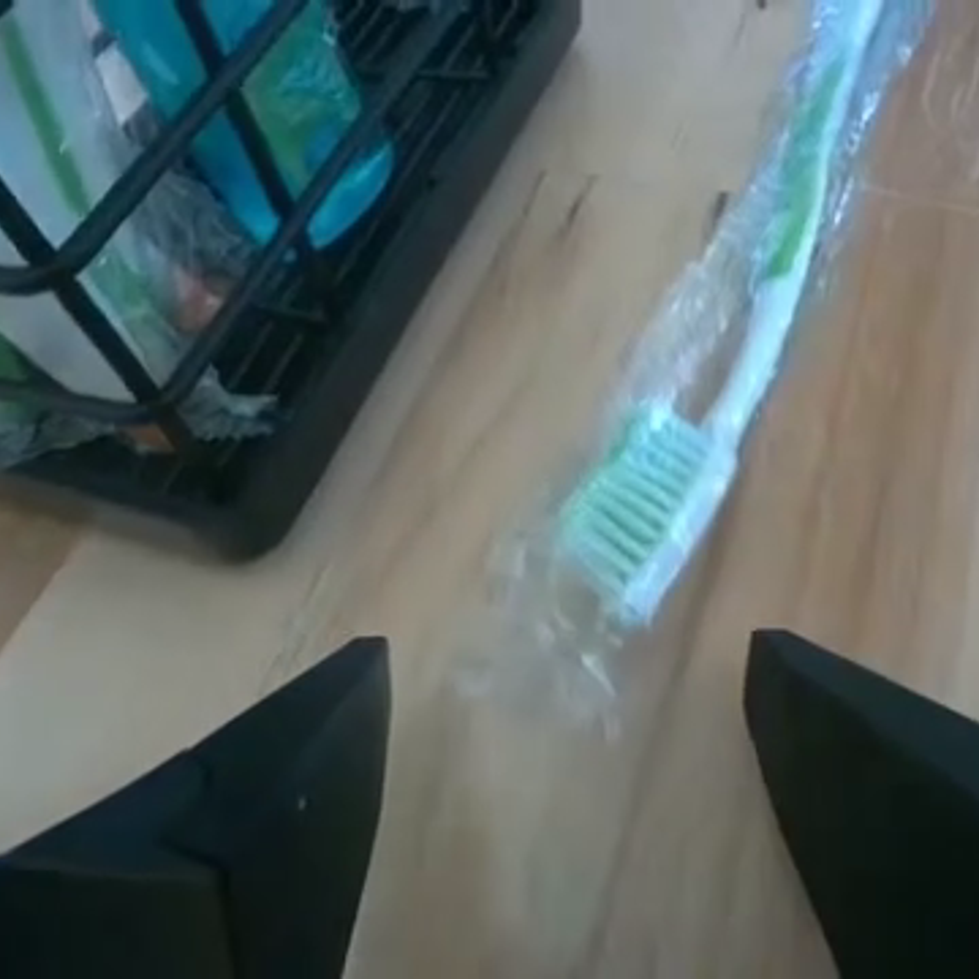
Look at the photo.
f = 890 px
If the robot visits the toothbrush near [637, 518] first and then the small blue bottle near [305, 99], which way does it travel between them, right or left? Left.
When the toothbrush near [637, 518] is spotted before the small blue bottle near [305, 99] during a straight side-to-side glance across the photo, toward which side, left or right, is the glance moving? Left.
